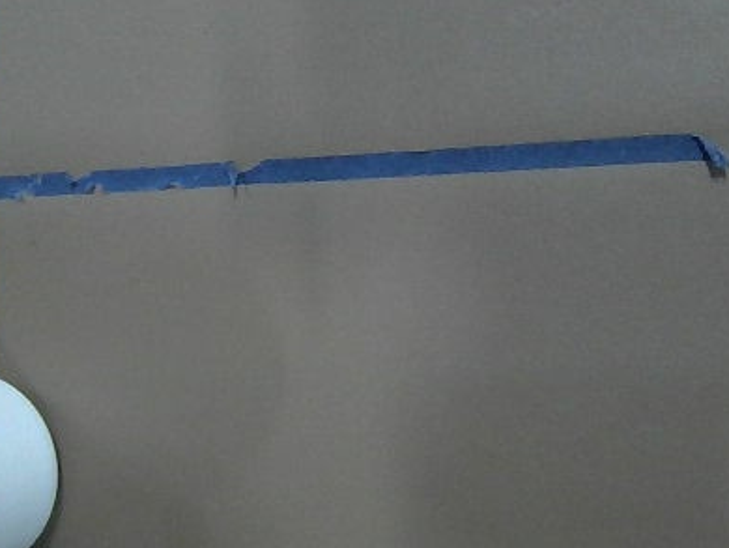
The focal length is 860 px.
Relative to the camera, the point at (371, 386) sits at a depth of 0.340 m.
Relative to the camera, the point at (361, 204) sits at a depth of 0.343 m.
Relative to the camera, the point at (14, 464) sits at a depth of 0.358 m.
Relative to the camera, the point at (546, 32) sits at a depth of 0.321 m.
